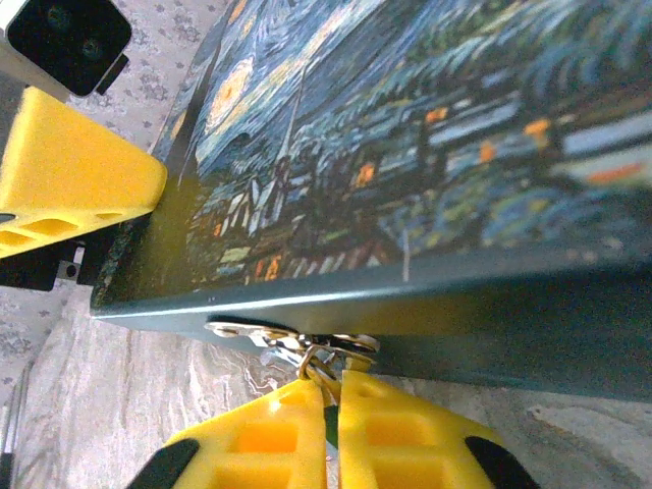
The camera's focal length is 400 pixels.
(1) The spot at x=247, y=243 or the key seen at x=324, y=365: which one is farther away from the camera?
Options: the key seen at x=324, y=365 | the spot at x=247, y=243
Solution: the key seen at x=324, y=365
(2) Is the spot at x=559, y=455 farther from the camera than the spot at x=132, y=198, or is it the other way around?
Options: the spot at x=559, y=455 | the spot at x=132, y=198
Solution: the spot at x=132, y=198
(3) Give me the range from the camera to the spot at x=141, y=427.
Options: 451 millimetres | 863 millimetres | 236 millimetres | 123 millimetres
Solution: 236 millimetres
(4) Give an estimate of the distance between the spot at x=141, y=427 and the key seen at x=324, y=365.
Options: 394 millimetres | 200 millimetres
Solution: 200 millimetres
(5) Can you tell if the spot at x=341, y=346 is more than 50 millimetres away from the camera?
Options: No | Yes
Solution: Yes
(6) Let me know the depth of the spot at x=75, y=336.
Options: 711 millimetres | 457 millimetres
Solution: 457 millimetres
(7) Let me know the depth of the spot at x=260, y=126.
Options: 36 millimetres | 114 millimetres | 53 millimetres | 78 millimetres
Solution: 78 millimetres
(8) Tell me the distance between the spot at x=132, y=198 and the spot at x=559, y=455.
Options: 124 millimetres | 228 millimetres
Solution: 124 millimetres
